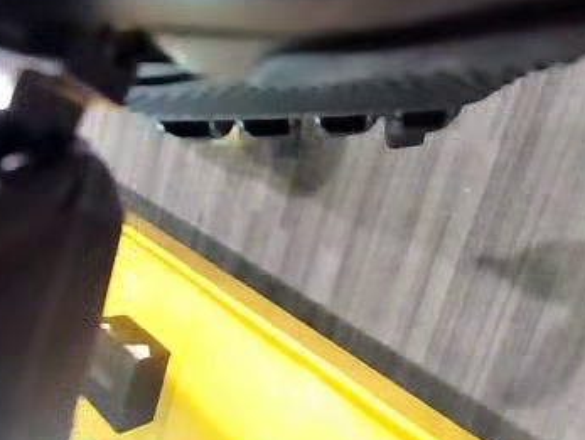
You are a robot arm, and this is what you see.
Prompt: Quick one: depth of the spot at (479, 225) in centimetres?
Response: roughly 66.7 cm

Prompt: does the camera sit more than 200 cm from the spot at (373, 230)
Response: no

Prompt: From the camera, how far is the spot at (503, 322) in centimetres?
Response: roughly 64.6 cm

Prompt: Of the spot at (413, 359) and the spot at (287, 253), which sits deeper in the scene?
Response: the spot at (287, 253)

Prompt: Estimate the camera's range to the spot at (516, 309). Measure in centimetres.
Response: roughly 63.9 cm

